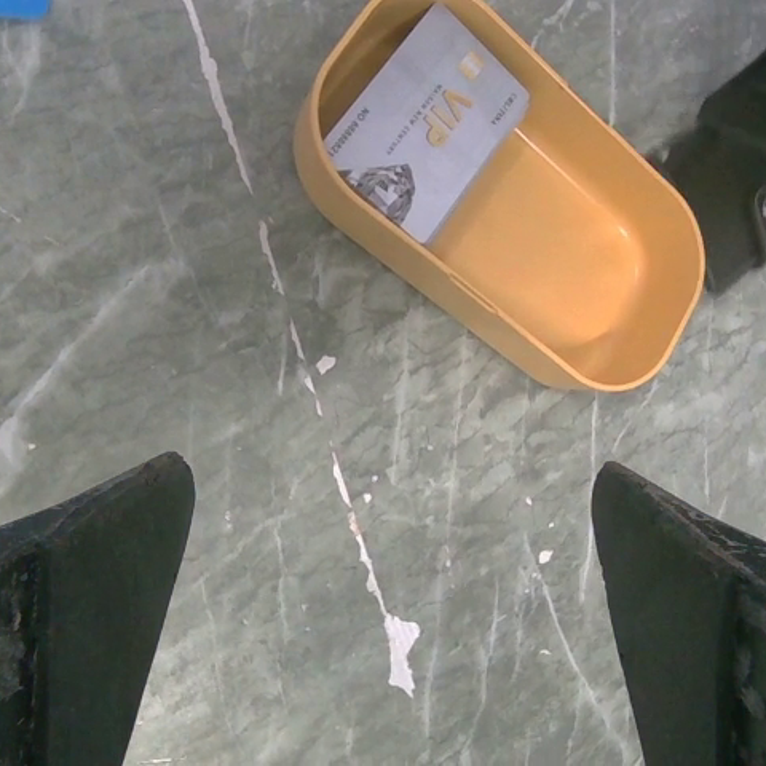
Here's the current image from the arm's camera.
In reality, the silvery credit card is 0.054 m wide.
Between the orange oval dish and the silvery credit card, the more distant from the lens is the orange oval dish.
